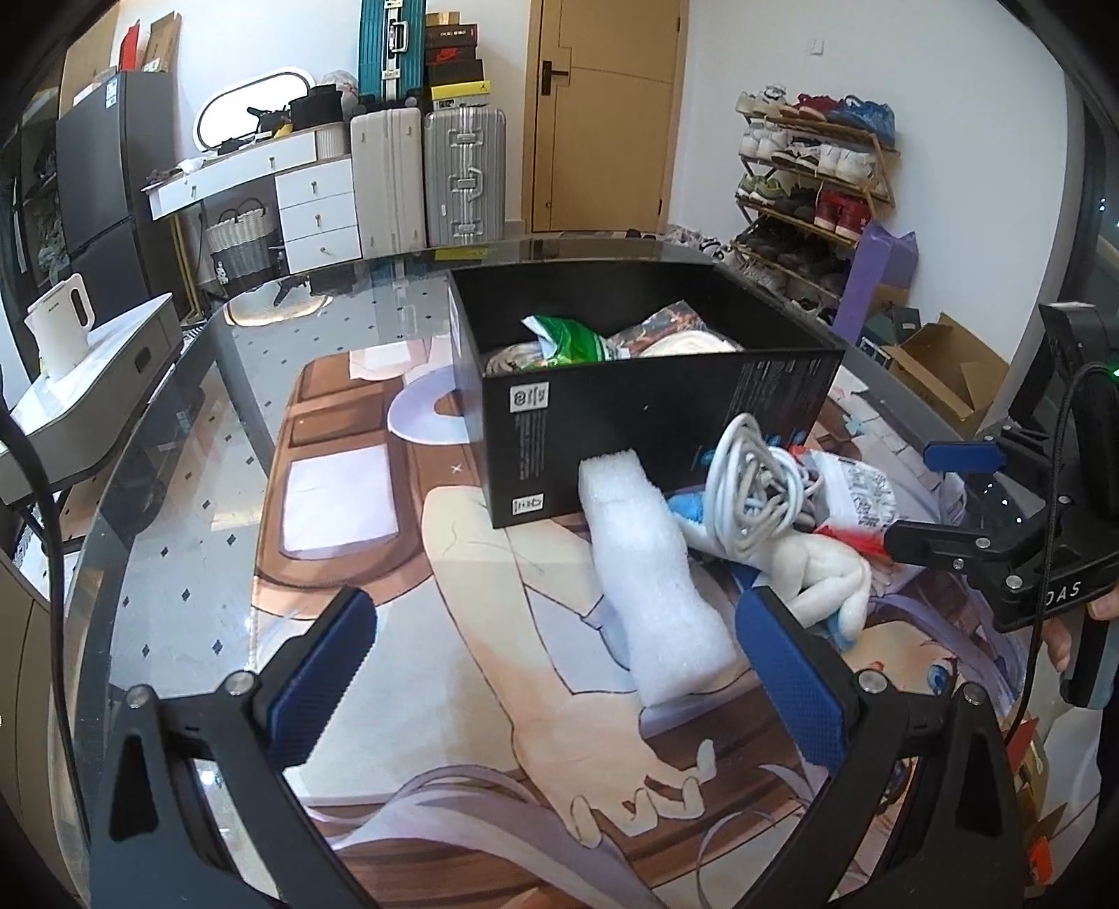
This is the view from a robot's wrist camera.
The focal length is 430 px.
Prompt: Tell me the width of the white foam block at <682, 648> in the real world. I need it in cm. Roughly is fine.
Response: Just about 3 centimetres.

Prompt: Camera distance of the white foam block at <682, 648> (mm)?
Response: I'd estimate 109 millimetres.

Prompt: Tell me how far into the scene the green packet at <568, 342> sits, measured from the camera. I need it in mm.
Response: The depth is 214 millimetres.

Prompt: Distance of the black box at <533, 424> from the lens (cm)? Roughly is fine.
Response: It's about 15 centimetres away.

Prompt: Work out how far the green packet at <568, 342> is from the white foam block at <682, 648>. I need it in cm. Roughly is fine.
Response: It comes to 16 centimetres.

